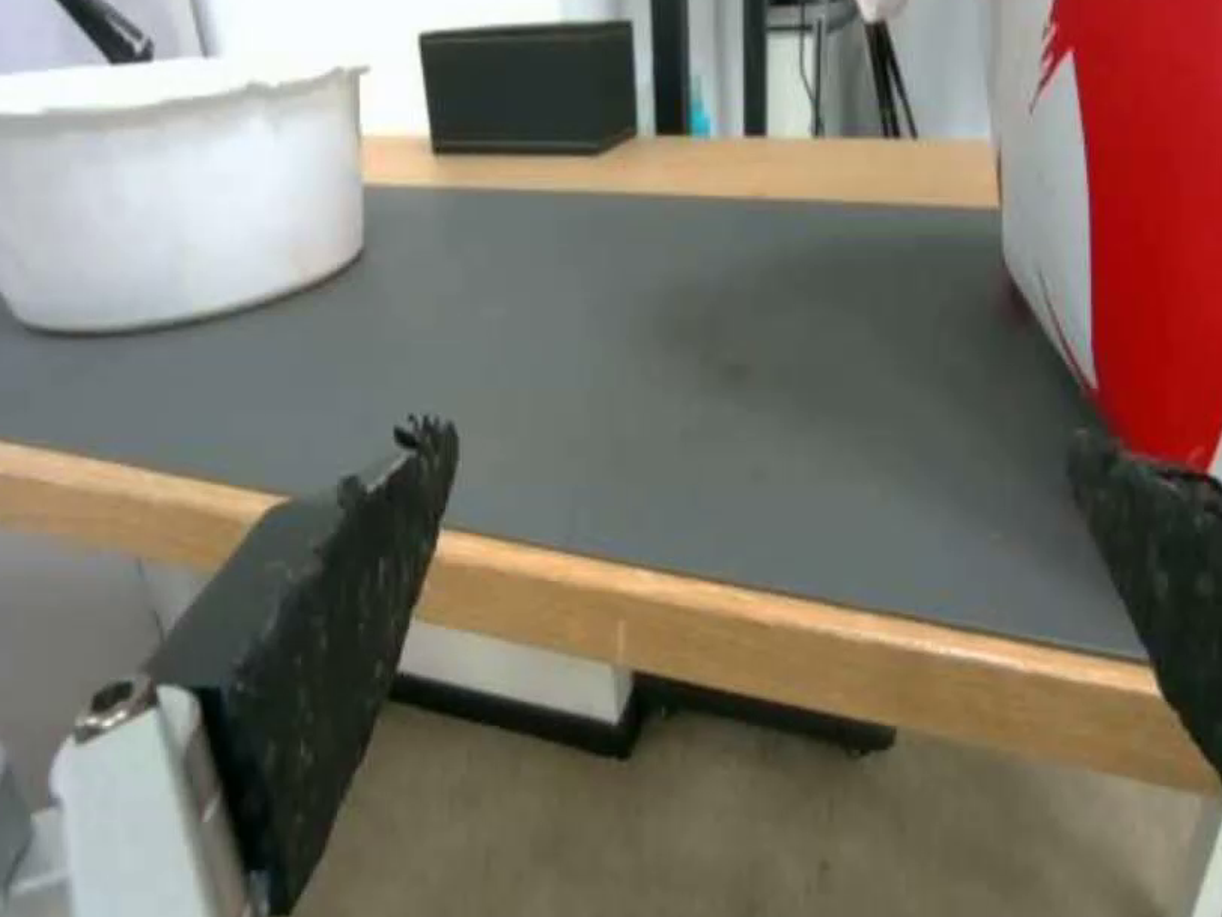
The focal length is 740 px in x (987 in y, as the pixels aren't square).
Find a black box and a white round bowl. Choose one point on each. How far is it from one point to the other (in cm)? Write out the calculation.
Black box: at (545, 89), depth ≈ 75.2 cm
White round bowl: at (164, 190), depth ≈ 36.6 cm
Gap across the image ≈ 21.2 cm
Depth gap = 75.2 - 36.6 = 38.6 cm
Straight-line distance = √(gap across the image² + depth gap²) = √(21.2² + 38.6²) = 44.0 cm
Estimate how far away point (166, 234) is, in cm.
37.6
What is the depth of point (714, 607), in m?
0.228
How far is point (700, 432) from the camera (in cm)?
30.6
